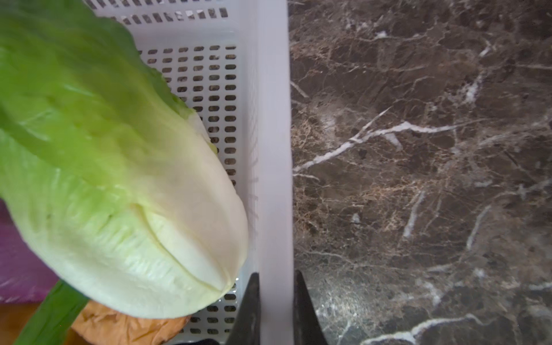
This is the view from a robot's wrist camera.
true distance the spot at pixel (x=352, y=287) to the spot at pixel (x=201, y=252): 14.8 cm
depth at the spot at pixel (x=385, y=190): 17.6 cm
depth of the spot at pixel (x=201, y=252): 8.7 cm
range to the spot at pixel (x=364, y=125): 18.0 cm
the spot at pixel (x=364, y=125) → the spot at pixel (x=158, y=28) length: 20.0 cm
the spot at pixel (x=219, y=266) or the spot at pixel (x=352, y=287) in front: The spot at pixel (x=219, y=266)
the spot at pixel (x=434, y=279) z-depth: 16.9 cm
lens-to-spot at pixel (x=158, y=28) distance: 16.8 cm
